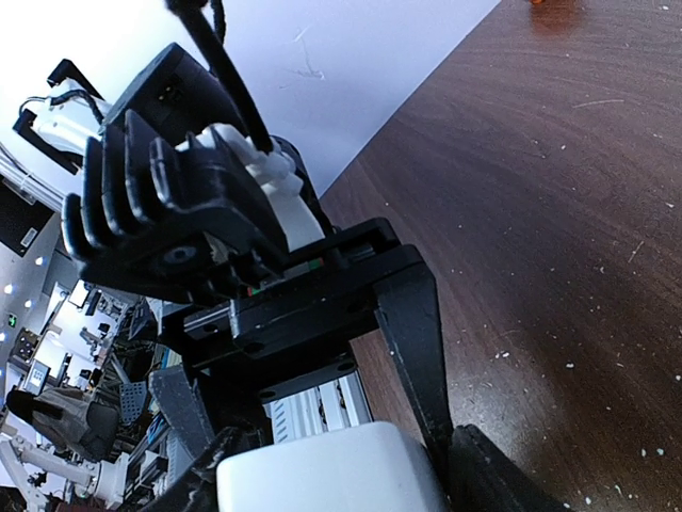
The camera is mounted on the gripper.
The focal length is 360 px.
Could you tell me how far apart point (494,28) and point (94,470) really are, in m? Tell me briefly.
Just about 1.293 meters.
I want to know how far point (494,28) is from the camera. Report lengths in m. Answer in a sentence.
It's about 0.481 meters away.
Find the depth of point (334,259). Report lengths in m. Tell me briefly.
0.128 meters from the camera.
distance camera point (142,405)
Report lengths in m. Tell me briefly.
Depth: 2.467 meters.
